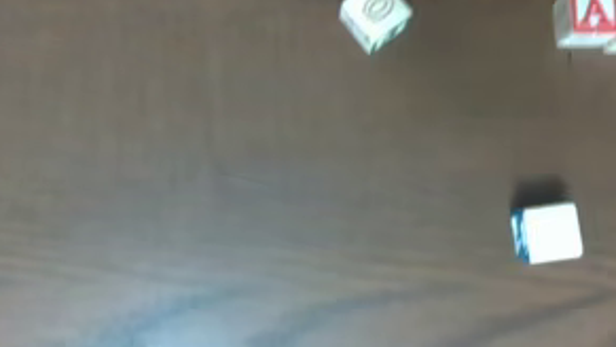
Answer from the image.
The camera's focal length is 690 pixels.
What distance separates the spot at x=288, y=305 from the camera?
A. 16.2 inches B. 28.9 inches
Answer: A
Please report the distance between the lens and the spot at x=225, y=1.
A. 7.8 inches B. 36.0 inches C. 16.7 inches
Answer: C
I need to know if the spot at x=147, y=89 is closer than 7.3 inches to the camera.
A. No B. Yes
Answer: A
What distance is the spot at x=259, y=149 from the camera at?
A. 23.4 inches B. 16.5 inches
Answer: B
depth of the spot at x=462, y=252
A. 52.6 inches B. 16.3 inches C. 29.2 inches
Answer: B
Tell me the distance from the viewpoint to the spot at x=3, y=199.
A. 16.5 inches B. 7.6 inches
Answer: A
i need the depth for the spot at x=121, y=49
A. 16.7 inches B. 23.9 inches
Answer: A
